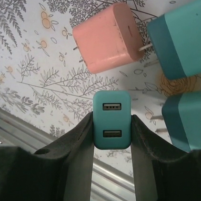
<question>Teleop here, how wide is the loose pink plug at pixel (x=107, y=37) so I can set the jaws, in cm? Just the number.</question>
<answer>4.8</answer>
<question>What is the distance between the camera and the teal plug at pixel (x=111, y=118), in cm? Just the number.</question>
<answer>12.8</answer>
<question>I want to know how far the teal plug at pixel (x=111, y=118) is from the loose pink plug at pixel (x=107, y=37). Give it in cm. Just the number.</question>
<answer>5.7</answer>
